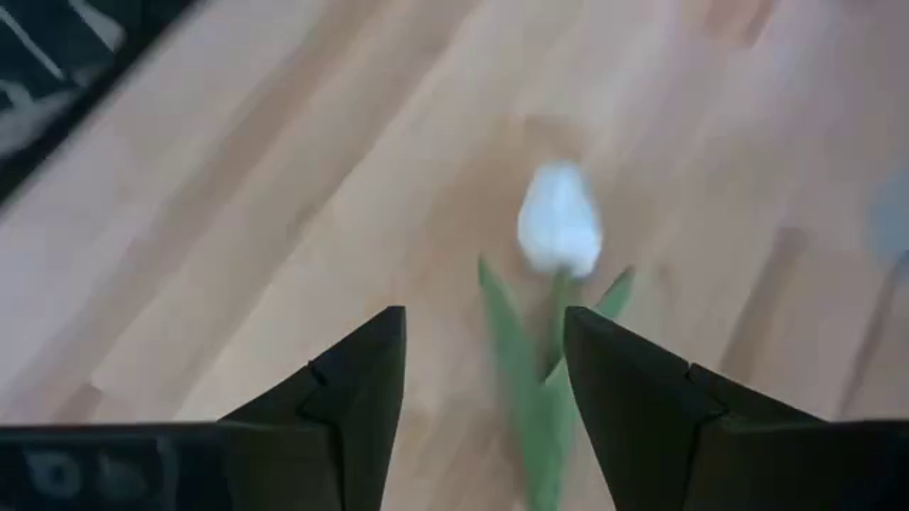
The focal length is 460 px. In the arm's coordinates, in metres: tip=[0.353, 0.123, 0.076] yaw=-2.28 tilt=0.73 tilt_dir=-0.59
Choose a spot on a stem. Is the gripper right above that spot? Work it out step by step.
Stem: pixel (529, 405)
Going straight down, the gripper lands at: (501, 371)
Gap right in the picture ≈ 0.010 m
Gap up in the picture ≈ -0.014 m
Picture right, in the arm's axes = (cos(yaw), sin(yaw)) = (cos(-2.28), sin(-2.28)) = (-0.651, -0.759)
Picture up, in the arm's axes = (-sin(yaw), cos(yaw)) = (0.759, -0.651)
Move = gap right × picture right + gap up × picture up = 0.010 × (-0.651, -0.759) + (-0.014) × (0.759, -0.651) = (-0.017, 0.002) m
New position = tip + move = (0.353, 0.123) + (-0.017, 0.002) = (0.336, 0.125) m
Distance to move = √((-0.017)² + 0.002²) = 0.017 m
Lined up (within 0.02 m)? 0.017 < 0.02, so yes
